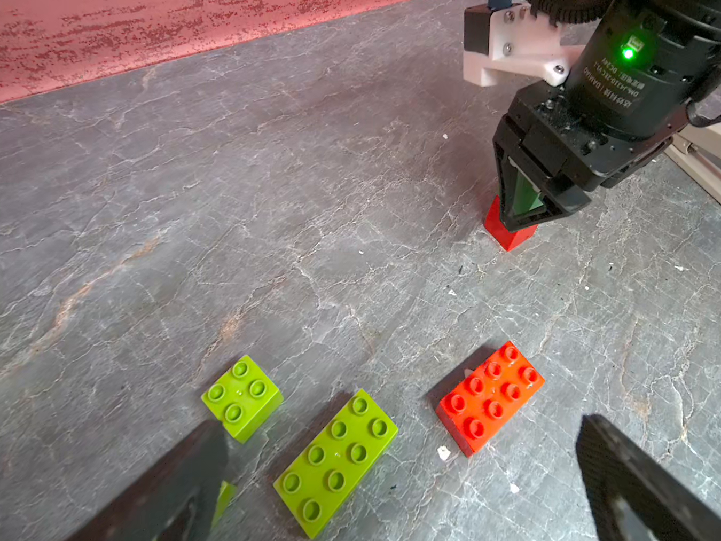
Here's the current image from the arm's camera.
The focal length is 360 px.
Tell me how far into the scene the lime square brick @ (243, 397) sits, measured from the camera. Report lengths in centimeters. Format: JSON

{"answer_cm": 20.9}

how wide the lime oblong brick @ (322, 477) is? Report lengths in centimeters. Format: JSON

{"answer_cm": 3.2}

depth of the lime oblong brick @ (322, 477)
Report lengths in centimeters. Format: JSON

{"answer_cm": 19.0}

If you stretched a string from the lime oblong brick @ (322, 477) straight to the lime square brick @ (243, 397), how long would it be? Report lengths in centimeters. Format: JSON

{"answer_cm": 6.2}

